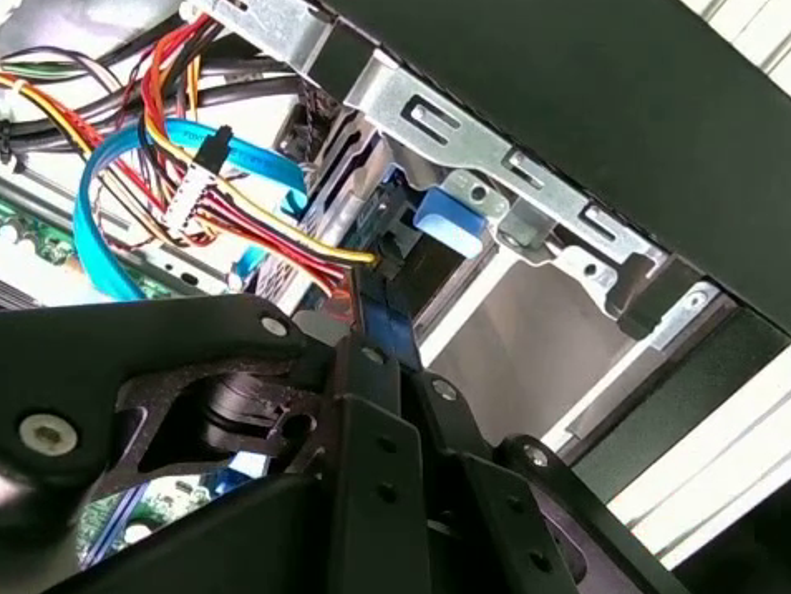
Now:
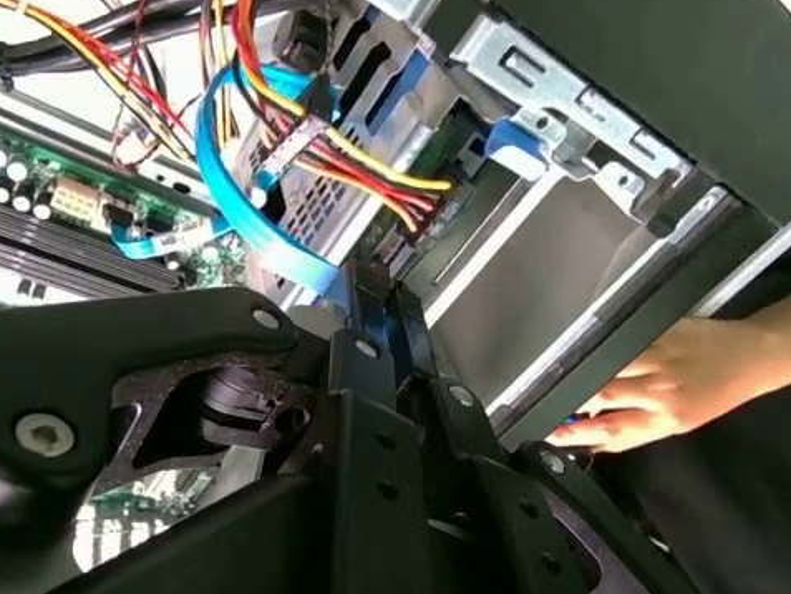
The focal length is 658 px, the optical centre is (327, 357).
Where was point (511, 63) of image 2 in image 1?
[417, 116]
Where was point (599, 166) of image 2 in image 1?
[559, 251]
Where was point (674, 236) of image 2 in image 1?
[656, 339]
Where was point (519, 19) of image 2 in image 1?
[414, 64]
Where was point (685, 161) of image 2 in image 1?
[655, 246]
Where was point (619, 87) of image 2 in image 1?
[549, 151]
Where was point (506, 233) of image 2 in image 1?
[456, 323]
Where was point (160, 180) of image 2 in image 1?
[168, 269]
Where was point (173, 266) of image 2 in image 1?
hidden
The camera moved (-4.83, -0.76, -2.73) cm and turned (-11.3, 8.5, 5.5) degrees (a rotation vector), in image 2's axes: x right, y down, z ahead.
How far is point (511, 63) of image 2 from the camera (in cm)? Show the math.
Same point in image 1: (417, 116)
Lens distortion: small
Corrected for the turn = (417, 116) rotated by (11.3, -8.5, -5.5) degrees = (290, -46)
Parallax in x = 290 - 511 = -221 px
Pixels from centre = 290 - 327 = -37 px
Depth = (focal length × move right - pixels from centre × move ahead) / parallax = (658 × (-4.83) - (-37) × (-2.73)) / (-221) = (-3178.14 - 101.01) / (-221) = -3279.15 / (-221) = 14.8 cm
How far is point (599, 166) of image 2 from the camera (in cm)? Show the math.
Same point in image 1: (559, 251)
Lens distortion: small
Corrected for the turn = (559, 251) rotated by (11.3, -8.5, -5.5) degrees = (446, 101)
Parallax in x = 446 - 599 = -153 px
Pixels from centre = 446 - 327 = 119 px
Depth = (focal length × move right - pixels from centre × move ahead) / parallax = (658 × (-4.83) - 119 × (-2.73)) / (-153) = (-3178.14 - (-324.87)) / (-153) = -2853.27 / (-153) = 18.6 cm
